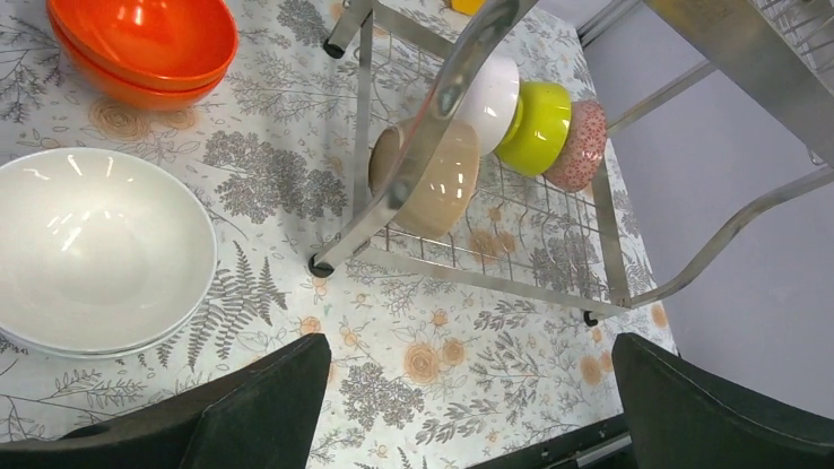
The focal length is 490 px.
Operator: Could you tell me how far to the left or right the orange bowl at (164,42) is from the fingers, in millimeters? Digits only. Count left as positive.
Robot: 243
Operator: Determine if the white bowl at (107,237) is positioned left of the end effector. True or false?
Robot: true
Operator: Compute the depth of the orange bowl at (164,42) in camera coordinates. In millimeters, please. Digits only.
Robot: 371
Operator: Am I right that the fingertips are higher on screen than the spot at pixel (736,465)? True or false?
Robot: true
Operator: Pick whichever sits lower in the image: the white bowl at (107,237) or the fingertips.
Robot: the fingertips
